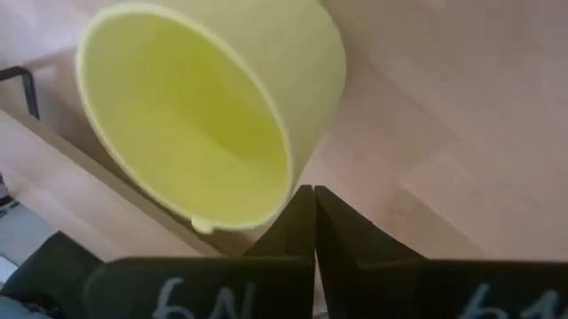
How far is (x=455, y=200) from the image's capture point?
166 mm

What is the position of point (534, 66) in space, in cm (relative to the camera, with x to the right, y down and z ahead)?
(10.3, -3.8, 11.6)

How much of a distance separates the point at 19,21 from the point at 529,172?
365 mm

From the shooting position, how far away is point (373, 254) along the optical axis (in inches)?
2.40

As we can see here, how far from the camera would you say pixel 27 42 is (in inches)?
9.52

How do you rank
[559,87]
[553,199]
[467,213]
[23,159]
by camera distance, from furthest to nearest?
[23,159] > [467,213] > [553,199] > [559,87]

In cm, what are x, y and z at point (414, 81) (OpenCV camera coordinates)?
(6.4, -3.8, 13.7)

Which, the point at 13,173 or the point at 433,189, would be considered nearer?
the point at 433,189

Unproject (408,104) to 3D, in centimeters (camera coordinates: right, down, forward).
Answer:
(6.4, -2.8, 14.5)

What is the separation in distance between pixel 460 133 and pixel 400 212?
6.5 centimetres

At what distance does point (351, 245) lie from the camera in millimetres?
65

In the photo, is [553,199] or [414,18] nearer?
[414,18]

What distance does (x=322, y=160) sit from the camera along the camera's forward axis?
0.616 feet

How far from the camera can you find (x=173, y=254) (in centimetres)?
27.2

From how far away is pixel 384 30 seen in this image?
130mm

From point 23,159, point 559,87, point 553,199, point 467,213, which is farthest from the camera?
point 23,159

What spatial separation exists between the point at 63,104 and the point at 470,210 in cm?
34.7

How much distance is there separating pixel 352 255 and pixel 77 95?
28.8cm

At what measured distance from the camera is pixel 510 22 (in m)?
0.11

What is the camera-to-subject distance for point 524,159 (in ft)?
0.45

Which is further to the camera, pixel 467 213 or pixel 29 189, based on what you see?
pixel 29 189

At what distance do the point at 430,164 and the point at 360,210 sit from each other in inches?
2.33

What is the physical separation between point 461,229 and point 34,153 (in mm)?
360
